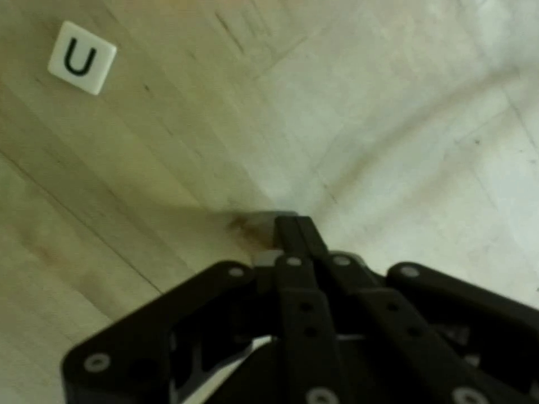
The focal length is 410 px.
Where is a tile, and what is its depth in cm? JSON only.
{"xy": [82, 54], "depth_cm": 14.1}
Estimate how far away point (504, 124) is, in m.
0.16
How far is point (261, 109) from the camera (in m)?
0.15
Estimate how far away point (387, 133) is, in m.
0.16
